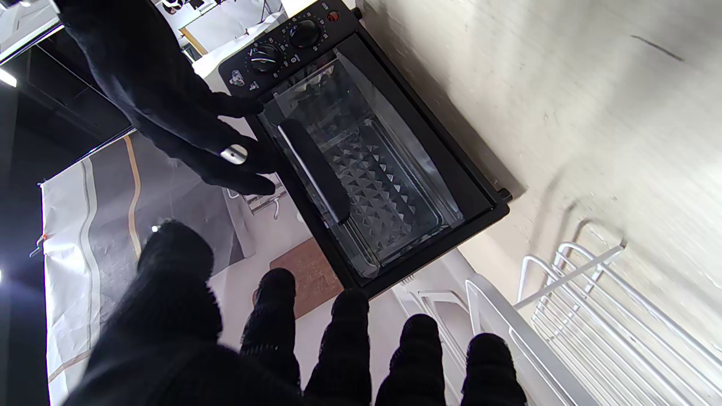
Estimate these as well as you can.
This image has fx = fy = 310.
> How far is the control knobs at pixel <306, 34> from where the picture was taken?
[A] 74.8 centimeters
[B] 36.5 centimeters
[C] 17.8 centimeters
B
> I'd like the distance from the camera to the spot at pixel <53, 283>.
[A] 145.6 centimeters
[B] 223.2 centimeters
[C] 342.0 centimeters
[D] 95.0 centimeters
D
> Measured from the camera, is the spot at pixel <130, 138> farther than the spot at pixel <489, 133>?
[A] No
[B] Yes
B
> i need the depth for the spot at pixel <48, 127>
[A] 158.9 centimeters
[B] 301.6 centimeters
B
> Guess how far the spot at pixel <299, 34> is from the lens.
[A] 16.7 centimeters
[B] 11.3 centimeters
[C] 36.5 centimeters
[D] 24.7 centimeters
C
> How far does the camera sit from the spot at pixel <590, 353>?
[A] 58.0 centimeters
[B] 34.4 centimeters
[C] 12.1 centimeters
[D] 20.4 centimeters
B
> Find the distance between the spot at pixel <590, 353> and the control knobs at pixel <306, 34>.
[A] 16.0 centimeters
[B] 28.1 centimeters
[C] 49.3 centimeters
C
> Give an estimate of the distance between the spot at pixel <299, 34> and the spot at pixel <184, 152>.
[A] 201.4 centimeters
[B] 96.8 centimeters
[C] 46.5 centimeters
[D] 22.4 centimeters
D
